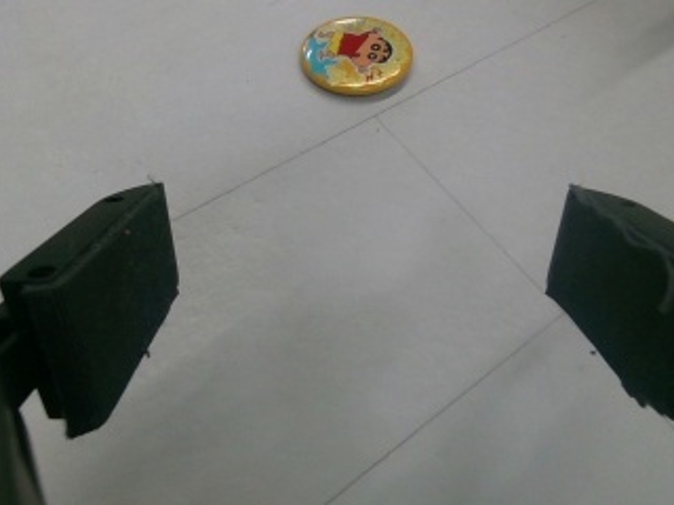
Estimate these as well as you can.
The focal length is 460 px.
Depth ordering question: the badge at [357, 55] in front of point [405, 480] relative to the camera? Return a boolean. false
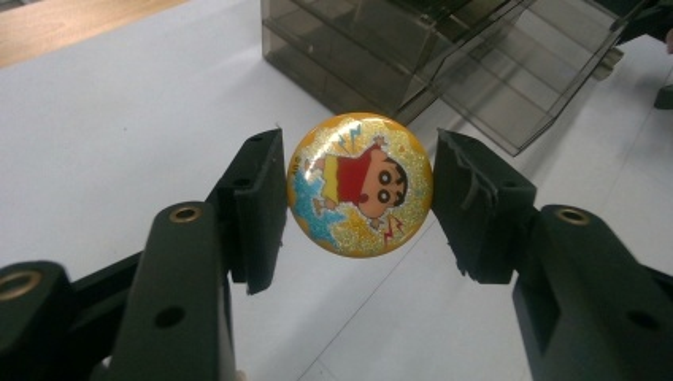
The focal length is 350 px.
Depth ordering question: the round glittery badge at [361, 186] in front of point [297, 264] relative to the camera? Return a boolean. true
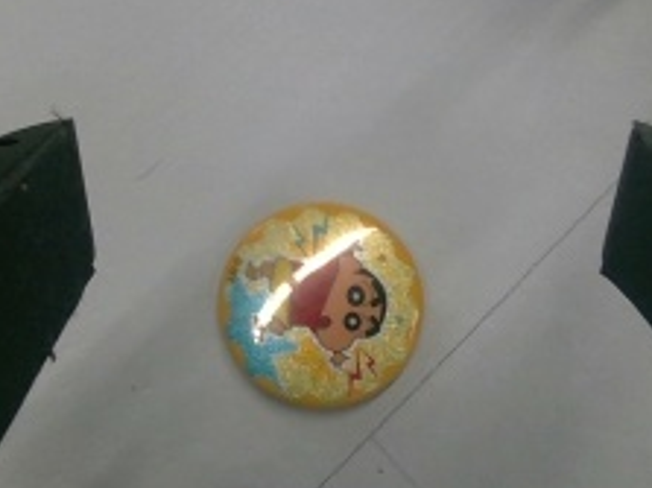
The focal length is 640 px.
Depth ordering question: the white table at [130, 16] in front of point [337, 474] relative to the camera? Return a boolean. false
